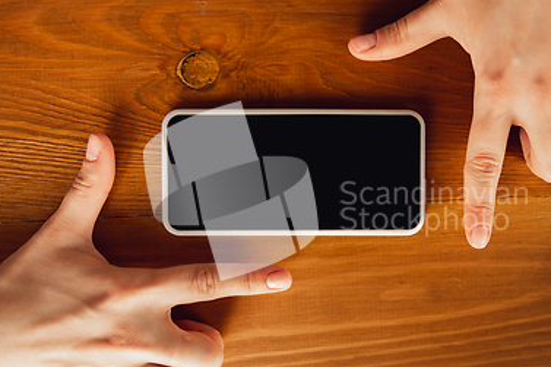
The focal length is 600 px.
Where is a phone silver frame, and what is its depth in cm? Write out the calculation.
Position in the image: (293, 231)
Edge pixels: (161, 179), (424, 179)
Span in the image = 424 - 161 = 263 px
Physical span ~ 14.8 cm
Distance = focal length * physical span / span in the image = 600 * 14.8 / 263 = 33.8 cm
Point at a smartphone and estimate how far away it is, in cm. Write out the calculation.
Position in the image: (312, 160)
Edge pixels: (162, 168), (423, 171)
Span in the image = sqrt((423 - 162)**2 + (171 - 168)**2) = 261 px
Physical span ~ 14.6 cm
Distance = focal length * physical span / span in the image = 600 * 14.6 / 261 = 33.6 cm
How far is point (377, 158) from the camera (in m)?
0.337
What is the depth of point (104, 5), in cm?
34.4
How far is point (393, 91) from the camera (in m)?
0.346
